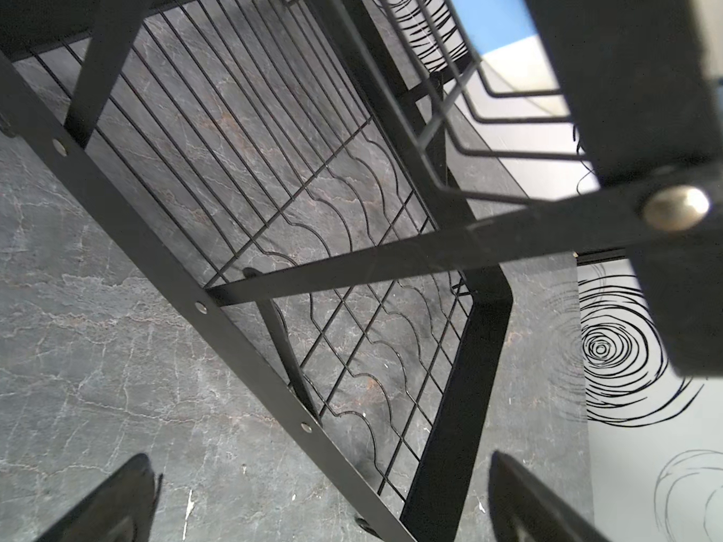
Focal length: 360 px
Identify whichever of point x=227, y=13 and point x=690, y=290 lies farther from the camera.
Point x=227, y=13
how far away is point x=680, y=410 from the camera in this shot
73.9 centimeters
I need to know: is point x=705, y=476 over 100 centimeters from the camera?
No
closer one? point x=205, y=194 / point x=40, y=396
Point x=40, y=396
